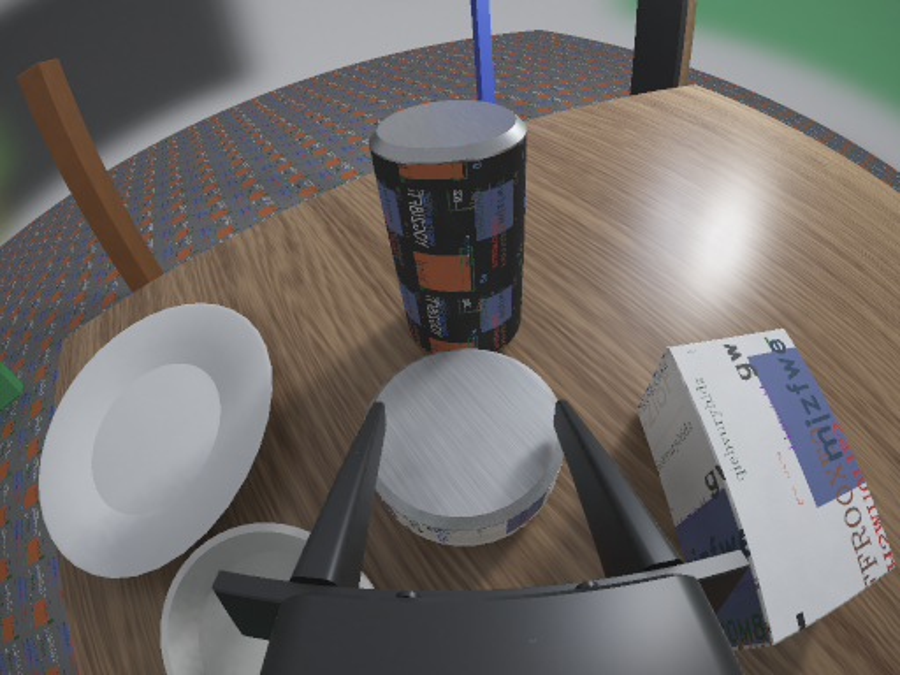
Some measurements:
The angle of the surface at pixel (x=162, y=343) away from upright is 68°.
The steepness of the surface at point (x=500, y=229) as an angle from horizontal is 90°.
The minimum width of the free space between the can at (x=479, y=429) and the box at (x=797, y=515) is 0.047m.
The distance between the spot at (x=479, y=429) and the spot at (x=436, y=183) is 0.095m.
